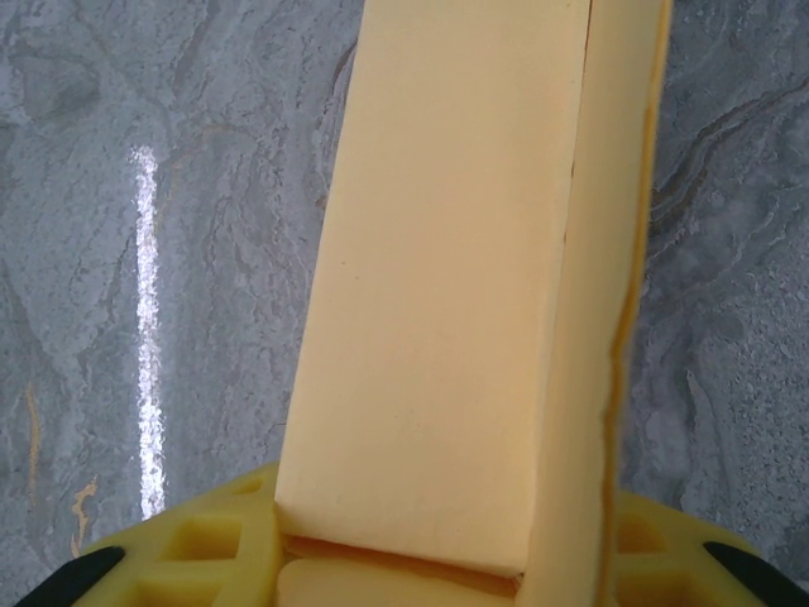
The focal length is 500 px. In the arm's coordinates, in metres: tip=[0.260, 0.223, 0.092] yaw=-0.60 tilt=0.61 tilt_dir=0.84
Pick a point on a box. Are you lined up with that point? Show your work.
Box: at (443, 291)
Spot straight below the gripper: (411, 491)
Offset right in the image ≈ 0.003 m
Offset up in the image ≈ 0.033 m
Image right, in the arm's axes = (cos(yaw), sin(yaw)) = (cos(-0.60), sin(-0.60)) = (0.825, -0.565)
Image up, in the arm's axes = (-sin(yaw), cos(yaw)) = (0.565, 0.825)
Move = offset right * image right + offset up * image up = 0.003 * (0.825, -0.565) + 0.033 * (0.565, 0.825) = (0.021, 0.026) m
Goal = tip + move = (0.260, 0.223) + (0.021, 0.026) = (0.281, 0.249) m
Distance to move = sqrt(0.021^2 + 0.026^2) = 0.033 m
Lined up (within 0.02 m)? 0.033 >= 0.02, so no
